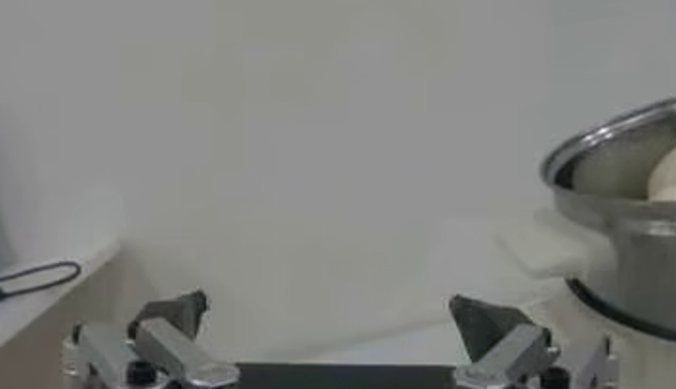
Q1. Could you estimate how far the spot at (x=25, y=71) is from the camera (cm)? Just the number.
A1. 76.1

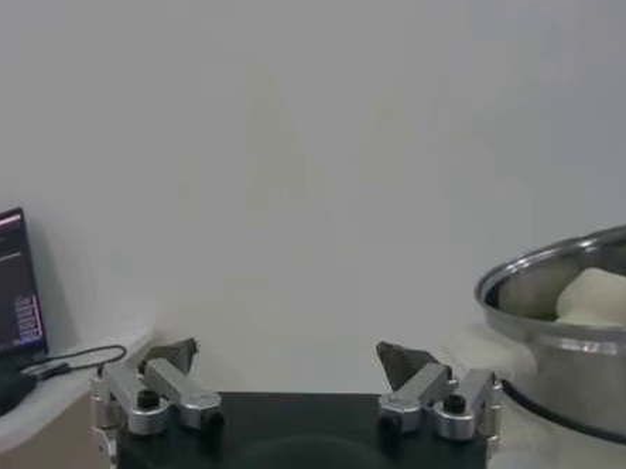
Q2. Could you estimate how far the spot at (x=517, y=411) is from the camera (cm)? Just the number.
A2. 36.2

